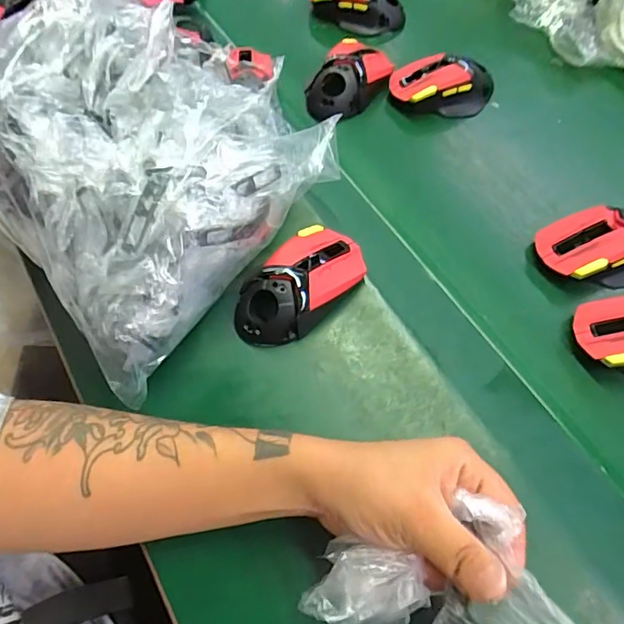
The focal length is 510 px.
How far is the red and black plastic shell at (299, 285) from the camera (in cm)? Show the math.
Opposite edges: (241, 339), (348, 236)
Physical span ~ 12.3 cm
Apparent span = sqrt((348 - 241)**2 + (339 - 236)**2) = 149 px
Depth = focal length * physical span / apparent span = 510 * 12.3 / 149 = 42.1 cm
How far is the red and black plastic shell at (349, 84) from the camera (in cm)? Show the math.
Opposite edges: (367, 45), (319, 121)
Physical span ~ 9.7 cm
Apparent span = sqrt((367 - 319)**2 + (121 - 45)**2) = 90 px
Depth = focal length * physical span / apparent span = 510 * 9.7 / 90 = 55.0 cm
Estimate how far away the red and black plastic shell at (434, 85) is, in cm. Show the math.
Opposite edges: (389, 79), (494, 90)
Physical span ~ 11.4 cm
Apparent span = sqrt((494 - 389)**2 + (90 - 79)**2) = 106 px
Depth = focal length * physical span / apparent span = 510 * 11.4 / 106 = 54.8 cm
